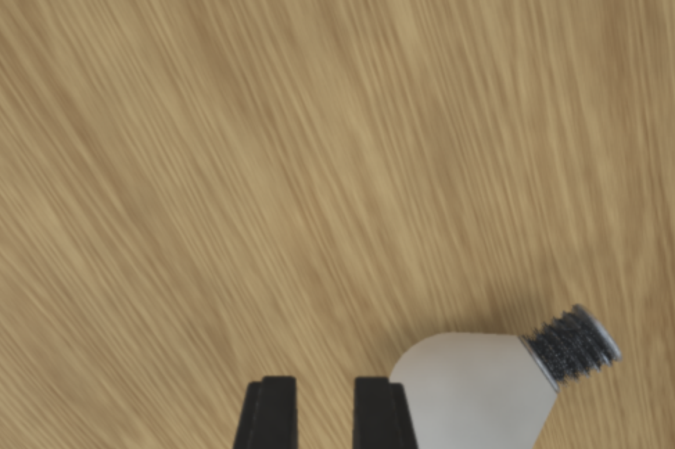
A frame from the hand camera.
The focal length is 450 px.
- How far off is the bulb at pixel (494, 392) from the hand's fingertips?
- 0.084 m
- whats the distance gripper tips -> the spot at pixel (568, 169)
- 0.139 m
